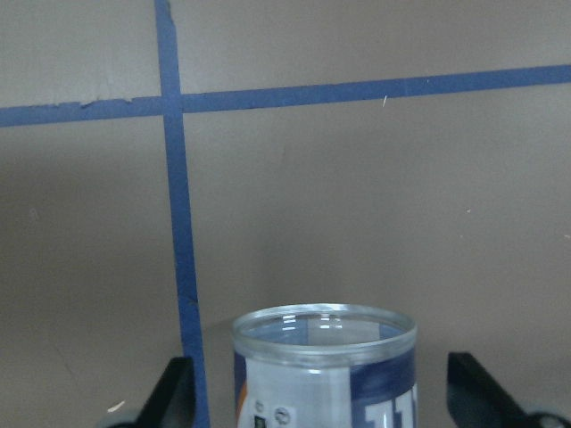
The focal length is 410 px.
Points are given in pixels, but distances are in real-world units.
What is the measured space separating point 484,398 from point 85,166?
0.20 meters

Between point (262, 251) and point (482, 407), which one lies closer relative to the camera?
point (482, 407)

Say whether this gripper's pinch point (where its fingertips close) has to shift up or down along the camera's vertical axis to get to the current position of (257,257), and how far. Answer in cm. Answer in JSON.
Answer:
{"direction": "up", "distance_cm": 3.6}

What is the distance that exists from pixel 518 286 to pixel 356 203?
96mm

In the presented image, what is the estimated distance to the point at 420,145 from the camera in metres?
0.22

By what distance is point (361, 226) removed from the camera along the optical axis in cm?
21.4

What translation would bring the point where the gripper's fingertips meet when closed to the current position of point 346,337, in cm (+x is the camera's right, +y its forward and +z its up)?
(1.8, 5.1, -0.4)

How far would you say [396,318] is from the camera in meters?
0.21

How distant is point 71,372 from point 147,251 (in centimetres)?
7.1

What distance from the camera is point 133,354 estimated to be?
0.682 feet

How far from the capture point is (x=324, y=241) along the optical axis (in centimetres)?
21.3

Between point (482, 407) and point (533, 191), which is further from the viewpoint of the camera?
point (533, 191)

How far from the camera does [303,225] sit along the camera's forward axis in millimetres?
213

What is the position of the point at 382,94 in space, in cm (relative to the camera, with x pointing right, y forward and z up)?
(5.0, 21.7, 6.3)

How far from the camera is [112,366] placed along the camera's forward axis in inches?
8.16

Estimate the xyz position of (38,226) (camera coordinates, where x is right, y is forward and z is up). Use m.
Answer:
(-0.125, 0.208, -0.006)

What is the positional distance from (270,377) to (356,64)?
159 millimetres

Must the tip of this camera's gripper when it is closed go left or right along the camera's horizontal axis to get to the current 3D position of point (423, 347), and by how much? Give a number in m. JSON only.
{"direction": "right", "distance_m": 0.058}

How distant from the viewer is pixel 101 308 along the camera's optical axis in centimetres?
20.8

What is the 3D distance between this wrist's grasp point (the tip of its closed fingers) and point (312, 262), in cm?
6.2

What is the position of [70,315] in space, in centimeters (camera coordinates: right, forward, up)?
(-10.8, 20.7, -5.0)

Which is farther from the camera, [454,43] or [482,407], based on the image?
[454,43]

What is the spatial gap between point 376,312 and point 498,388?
0.315 feet

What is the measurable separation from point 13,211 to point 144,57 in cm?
10.2

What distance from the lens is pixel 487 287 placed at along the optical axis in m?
0.21
